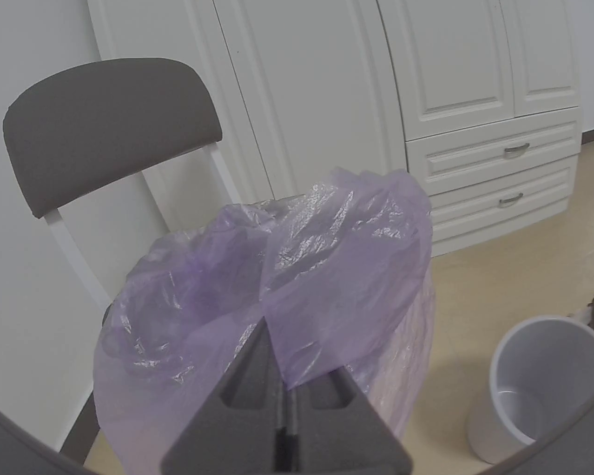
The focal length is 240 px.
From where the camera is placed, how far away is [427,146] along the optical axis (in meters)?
0.60

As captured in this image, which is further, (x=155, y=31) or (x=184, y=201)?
(x=184, y=201)

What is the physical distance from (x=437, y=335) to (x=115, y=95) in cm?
89.3

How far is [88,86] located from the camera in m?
0.25

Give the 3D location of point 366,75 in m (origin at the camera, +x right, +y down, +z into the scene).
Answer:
(0.183, -0.399, 0.505)

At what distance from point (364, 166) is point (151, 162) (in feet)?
1.73

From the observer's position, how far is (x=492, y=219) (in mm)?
730

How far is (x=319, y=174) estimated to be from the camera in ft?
2.15

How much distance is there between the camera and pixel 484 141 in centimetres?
57.8

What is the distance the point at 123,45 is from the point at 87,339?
0.90 meters

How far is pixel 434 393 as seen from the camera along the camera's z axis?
475mm

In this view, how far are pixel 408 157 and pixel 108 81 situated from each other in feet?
2.37

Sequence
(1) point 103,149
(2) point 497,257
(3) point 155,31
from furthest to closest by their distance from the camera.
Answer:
1. (2) point 497,257
2. (3) point 155,31
3. (1) point 103,149

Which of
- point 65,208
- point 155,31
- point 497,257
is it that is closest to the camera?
point 155,31

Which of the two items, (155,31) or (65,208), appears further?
(65,208)

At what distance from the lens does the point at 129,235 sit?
827mm

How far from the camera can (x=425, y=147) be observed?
0.60 m

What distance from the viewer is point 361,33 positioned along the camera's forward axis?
0.45m

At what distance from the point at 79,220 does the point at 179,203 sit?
352 millimetres

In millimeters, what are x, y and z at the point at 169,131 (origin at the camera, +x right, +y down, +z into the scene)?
(-232, -185, 370)

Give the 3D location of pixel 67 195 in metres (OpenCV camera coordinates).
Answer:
(-0.329, -0.046, 0.256)

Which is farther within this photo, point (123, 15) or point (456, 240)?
point (456, 240)

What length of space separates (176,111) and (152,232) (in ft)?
2.40
